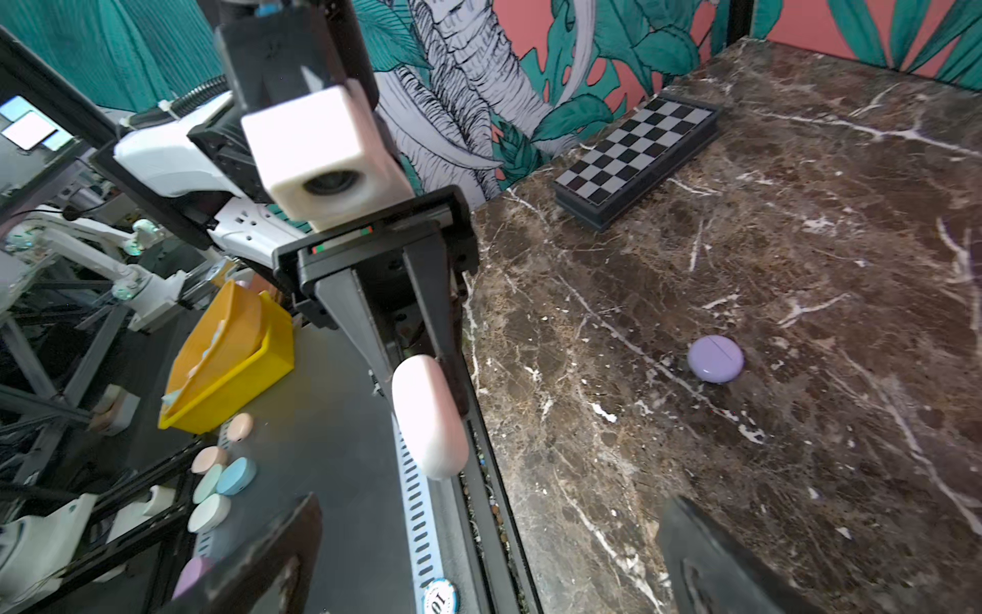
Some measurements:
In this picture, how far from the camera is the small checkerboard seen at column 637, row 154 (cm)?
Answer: Depth: 54.3 cm.
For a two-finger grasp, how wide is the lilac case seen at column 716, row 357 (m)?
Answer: Maybe 0.052 m.
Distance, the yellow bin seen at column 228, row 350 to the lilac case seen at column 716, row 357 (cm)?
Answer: It comes to 71.9 cm.
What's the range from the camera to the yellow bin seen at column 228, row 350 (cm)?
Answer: Close to 58.7 cm.
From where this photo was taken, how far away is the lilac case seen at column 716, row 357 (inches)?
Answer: Roughly 14.2 in.
